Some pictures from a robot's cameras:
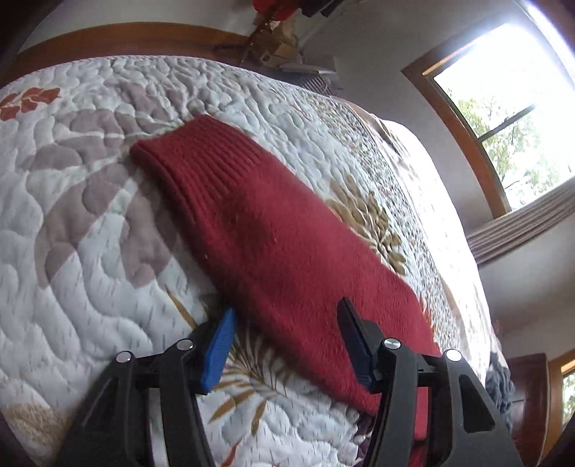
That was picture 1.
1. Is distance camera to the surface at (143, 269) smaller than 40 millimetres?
no
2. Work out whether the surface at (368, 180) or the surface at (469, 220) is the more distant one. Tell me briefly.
That's the surface at (469, 220).
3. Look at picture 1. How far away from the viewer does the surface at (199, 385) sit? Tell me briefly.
That's 59 millimetres.
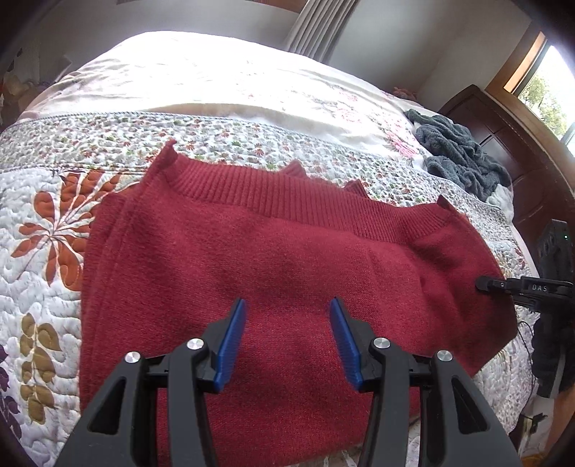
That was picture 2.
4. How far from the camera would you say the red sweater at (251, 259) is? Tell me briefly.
It's roughly 182 millimetres from the lens.
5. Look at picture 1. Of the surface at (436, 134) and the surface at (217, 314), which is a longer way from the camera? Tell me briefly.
The surface at (436, 134) sits farther back.
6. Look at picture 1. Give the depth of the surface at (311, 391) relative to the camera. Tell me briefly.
Close to 115 millimetres.
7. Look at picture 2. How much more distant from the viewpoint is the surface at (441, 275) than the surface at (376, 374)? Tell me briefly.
180 millimetres farther.
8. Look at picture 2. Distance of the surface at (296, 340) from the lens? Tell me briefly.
The depth is 156 millimetres.
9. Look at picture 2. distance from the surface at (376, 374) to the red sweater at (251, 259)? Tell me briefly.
approx 138 millimetres
